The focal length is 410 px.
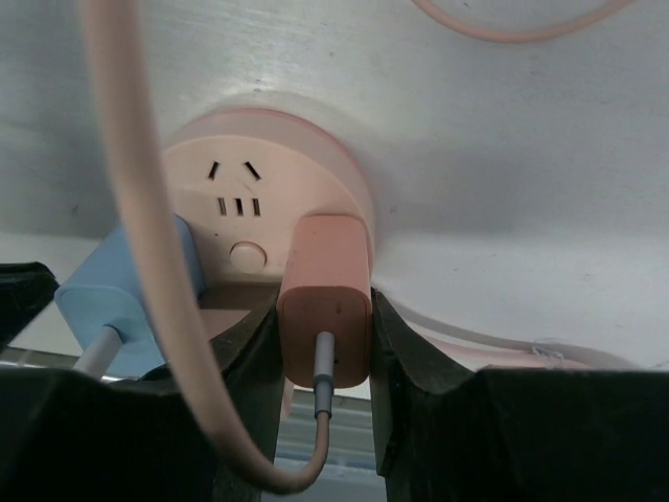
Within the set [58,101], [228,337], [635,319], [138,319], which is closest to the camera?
[228,337]

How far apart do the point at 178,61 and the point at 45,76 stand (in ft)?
0.160

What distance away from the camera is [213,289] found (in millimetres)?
159

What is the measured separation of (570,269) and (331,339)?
126mm

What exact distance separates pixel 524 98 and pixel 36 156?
18.5cm

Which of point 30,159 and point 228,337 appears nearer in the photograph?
point 228,337

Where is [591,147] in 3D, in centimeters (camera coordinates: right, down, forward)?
(9.1, -3.7, 15.0)

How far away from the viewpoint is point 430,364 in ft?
0.266

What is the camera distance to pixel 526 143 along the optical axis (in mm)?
150

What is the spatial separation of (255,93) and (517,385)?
5.32 inches

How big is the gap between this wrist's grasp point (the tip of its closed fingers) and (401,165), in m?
0.058

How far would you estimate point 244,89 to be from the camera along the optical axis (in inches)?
5.58

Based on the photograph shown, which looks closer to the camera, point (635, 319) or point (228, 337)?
point (228, 337)

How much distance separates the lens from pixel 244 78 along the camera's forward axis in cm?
13.9

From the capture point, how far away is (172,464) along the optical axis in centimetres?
5.9

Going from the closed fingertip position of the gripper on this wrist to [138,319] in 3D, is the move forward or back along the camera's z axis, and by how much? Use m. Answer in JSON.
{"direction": "back", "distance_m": 0.028}

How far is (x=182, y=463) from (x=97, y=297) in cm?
7.8

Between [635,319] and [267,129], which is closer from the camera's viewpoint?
[267,129]

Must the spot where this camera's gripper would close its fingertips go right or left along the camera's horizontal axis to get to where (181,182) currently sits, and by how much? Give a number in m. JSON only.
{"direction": "left", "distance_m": 0.047}

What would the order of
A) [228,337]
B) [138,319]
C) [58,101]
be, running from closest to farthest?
[228,337] → [138,319] → [58,101]

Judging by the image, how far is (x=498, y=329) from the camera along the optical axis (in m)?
0.210

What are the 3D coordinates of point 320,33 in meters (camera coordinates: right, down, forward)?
(-0.007, -0.069, 0.130)

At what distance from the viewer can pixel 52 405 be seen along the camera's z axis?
0.037 m

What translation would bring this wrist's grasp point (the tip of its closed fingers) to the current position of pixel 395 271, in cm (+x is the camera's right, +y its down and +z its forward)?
(3.0, -0.8, 4.0)

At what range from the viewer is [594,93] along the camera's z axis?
0.138 meters

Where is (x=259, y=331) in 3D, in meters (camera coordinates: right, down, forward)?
(-0.021, 0.021, 0.104)

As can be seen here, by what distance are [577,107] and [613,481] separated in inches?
5.68
